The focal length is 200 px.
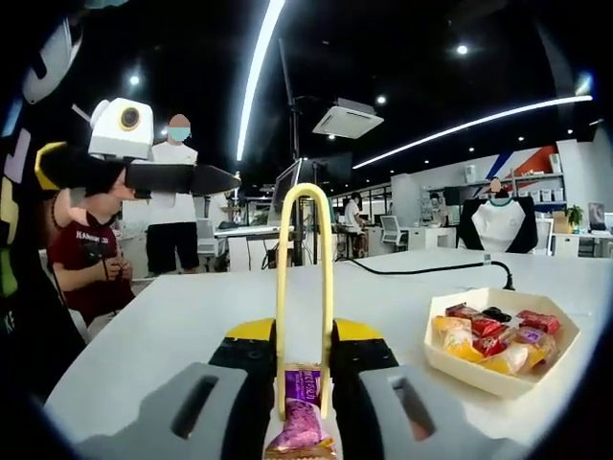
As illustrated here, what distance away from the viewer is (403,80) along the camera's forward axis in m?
2.088

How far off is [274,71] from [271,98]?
0.629m

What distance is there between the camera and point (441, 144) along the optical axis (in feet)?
12.293

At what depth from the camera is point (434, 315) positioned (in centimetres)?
17.7

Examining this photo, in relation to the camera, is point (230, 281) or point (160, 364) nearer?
point (160, 364)

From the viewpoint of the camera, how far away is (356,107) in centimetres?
257.5

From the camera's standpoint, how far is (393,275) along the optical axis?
0.460 metres

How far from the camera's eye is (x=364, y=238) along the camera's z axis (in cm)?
445.4

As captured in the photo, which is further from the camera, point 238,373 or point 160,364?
point 160,364

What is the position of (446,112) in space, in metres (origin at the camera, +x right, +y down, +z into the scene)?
(2.634, -2.150, 2.551)

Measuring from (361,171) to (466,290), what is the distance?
18.272 feet

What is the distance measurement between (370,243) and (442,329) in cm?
426.5

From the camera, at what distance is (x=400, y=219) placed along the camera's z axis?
17.359 ft

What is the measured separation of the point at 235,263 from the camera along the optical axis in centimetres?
184.8

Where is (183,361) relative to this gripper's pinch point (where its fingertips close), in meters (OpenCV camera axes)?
(-0.131, 0.077, 0.013)

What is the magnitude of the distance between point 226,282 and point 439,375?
446 millimetres

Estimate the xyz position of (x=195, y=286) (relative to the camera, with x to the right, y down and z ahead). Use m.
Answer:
(-0.243, 0.128, 0.394)

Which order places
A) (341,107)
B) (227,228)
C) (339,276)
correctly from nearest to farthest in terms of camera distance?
(339,276) < (227,228) < (341,107)

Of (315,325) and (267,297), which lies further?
(267,297)

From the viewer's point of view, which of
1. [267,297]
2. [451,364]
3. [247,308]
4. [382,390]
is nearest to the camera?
[382,390]

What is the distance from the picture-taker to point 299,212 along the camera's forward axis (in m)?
0.840

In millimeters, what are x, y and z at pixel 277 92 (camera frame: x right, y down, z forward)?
(-414, -2112, 2583)

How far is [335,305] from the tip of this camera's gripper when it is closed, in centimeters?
19.8

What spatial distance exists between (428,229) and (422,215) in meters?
2.593

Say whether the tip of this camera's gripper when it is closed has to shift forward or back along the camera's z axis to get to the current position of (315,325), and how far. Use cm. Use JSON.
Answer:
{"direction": "forward", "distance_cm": 11.5}

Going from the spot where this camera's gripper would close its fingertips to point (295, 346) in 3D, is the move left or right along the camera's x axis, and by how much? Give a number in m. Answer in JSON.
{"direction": "left", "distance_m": 0.021}

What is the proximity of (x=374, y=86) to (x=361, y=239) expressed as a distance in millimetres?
3222
